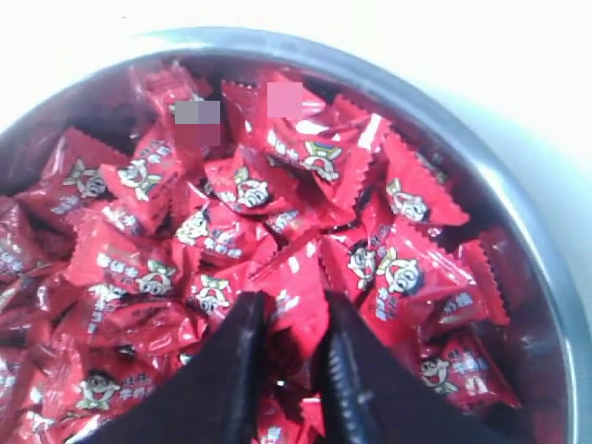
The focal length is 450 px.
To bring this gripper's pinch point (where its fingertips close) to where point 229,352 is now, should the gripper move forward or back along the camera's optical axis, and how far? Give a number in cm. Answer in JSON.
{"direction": "back", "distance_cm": 3.5}

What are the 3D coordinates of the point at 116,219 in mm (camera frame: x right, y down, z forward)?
(-64, 6, 165)

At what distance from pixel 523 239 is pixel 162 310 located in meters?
0.11

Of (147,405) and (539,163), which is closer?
(147,405)

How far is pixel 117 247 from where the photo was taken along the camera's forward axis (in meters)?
0.15

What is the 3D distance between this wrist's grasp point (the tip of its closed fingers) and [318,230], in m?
0.04

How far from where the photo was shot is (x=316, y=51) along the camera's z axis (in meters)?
0.13

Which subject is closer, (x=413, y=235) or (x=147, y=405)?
(x=147, y=405)

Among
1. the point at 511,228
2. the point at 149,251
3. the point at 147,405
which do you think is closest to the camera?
the point at 147,405

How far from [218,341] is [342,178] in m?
0.07

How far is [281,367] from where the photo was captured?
10.3 cm

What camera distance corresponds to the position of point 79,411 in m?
0.15

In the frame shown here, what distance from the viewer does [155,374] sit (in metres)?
0.16

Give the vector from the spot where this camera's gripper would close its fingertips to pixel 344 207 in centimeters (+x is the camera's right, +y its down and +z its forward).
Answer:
(1.6, -3.0, 1.9)

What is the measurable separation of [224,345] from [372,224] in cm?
7.9

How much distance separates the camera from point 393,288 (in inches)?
5.71

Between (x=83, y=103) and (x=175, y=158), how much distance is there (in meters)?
0.04

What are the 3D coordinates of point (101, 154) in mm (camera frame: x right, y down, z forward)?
(-72, -18, 170)

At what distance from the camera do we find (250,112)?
150 mm

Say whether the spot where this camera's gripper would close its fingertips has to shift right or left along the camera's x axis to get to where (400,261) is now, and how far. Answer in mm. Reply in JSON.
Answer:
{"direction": "right", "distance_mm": 35}

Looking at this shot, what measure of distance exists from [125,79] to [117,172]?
32mm

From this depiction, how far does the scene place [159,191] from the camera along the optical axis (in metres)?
0.16

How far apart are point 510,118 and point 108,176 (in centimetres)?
14.3

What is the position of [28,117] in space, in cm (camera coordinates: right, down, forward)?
(-8.8, -2.8, 15.2)

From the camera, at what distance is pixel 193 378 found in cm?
7.6

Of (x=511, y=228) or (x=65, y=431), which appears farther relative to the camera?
(x=65, y=431)

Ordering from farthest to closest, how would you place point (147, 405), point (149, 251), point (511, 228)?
1. point (149, 251)
2. point (511, 228)
3. point (147, 405)
